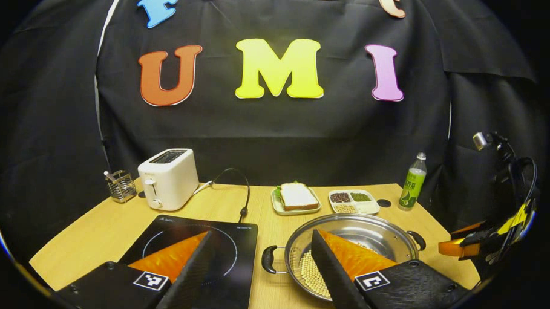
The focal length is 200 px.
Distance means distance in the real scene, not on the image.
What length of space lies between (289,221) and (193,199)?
0.32m

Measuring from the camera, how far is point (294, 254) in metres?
0.30

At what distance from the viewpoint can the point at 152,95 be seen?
2.127 feet

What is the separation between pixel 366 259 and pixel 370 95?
2.626 feet

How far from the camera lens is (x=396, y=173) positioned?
0.78 m

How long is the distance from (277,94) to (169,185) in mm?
523

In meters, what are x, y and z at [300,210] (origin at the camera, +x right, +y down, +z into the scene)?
(0.073, 0.181, 0.525)

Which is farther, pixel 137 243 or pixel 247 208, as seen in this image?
pixel 247 208

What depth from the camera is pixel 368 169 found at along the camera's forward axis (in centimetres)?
80.0

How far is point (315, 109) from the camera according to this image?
2.383 ft

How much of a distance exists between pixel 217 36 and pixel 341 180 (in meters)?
0.87

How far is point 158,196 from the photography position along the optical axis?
0.47m

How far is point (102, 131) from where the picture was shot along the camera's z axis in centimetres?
61.8

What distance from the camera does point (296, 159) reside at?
771 millimetres

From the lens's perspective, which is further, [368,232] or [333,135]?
[333,135]

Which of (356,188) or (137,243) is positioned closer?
(137,243)

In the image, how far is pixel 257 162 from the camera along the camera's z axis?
76.3cm

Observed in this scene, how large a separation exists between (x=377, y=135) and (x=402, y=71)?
378 millimetres

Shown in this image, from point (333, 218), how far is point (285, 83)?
0.57 meters

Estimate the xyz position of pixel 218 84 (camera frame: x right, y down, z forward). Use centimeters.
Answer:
(-21.3, -30.3, 67.4)

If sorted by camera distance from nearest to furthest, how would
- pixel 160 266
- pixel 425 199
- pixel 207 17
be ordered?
1. pixel 160 266
2. pixel 207 17
3. pixel 425 199

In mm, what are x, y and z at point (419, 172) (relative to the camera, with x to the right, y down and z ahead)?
(411, 59, 437)

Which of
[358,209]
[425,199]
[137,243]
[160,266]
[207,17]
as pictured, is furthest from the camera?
[425,199]
